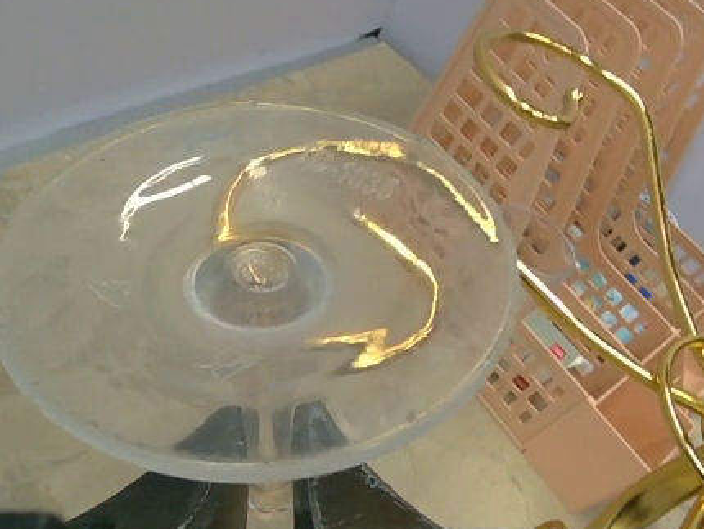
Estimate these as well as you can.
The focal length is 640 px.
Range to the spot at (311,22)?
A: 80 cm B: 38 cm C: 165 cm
A
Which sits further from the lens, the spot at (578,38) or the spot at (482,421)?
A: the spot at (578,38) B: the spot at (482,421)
B
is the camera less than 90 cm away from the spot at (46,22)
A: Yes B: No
A
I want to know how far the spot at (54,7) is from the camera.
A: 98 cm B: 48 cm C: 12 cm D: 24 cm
B
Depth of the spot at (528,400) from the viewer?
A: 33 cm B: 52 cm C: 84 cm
B
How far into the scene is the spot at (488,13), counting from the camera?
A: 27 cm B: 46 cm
B
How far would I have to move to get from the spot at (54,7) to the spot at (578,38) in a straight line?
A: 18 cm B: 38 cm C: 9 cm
B
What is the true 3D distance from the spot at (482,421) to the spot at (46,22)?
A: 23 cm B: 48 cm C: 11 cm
B
